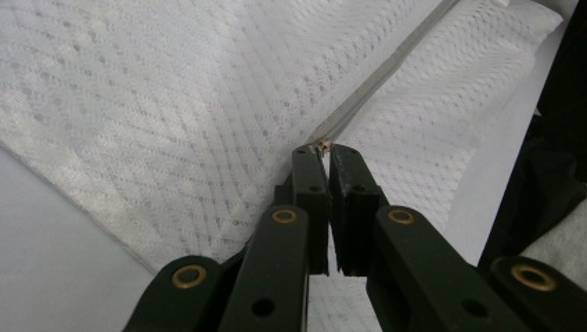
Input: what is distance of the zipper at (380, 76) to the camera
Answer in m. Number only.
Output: 0.158
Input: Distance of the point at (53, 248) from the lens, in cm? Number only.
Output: 8.8
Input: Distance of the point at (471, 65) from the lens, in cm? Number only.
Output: 19.1
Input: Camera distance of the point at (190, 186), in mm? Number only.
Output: 107
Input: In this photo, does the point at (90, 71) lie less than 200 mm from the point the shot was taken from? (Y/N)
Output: Y
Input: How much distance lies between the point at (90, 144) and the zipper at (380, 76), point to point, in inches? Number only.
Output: 5.3
